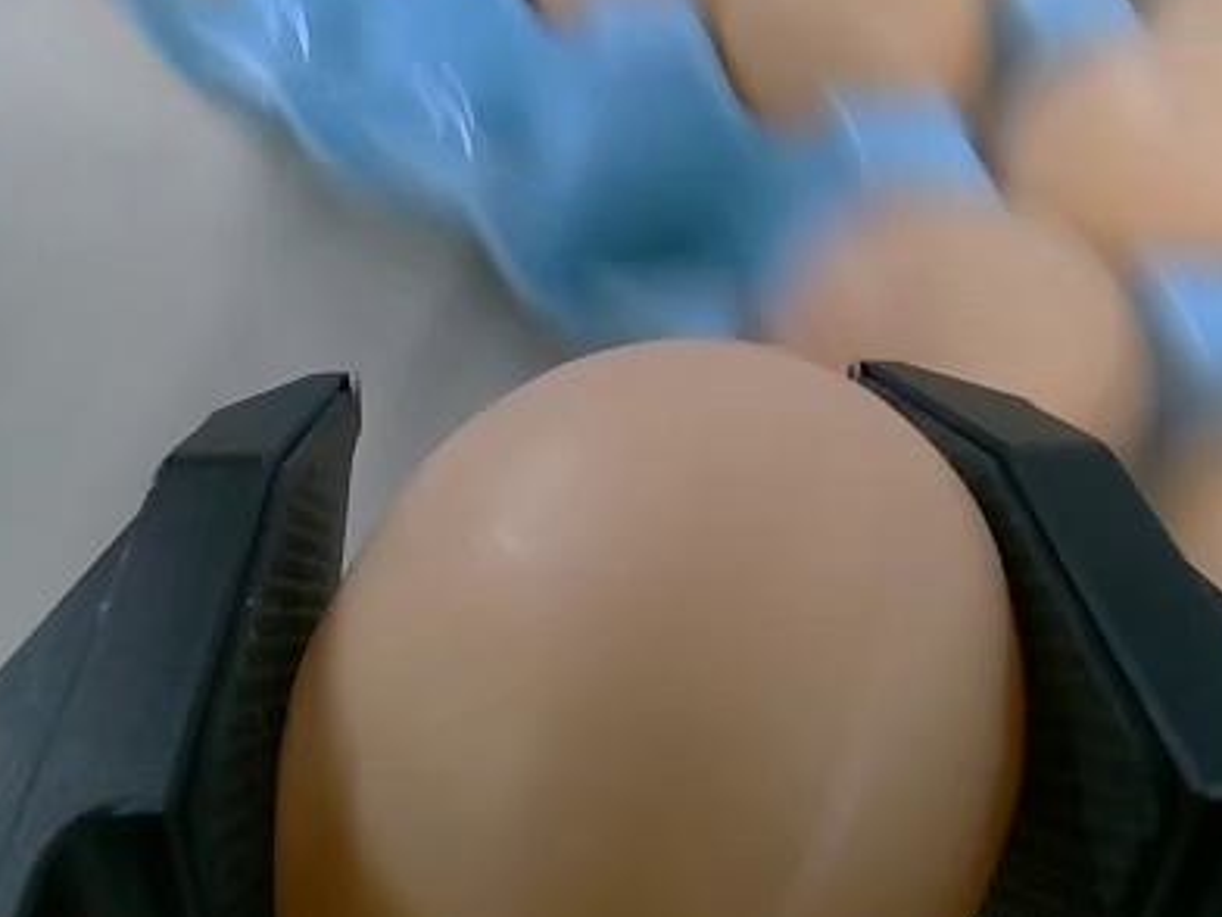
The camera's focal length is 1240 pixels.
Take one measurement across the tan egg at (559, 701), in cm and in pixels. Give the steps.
Actual size ≈ 4.1 cm
Opposite edges: (294, 701), (1017, 701)
Size in the image = 1017 − 294 = 723 px
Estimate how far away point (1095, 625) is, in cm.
6.5
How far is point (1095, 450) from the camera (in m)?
0.078
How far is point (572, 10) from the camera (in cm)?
21.2
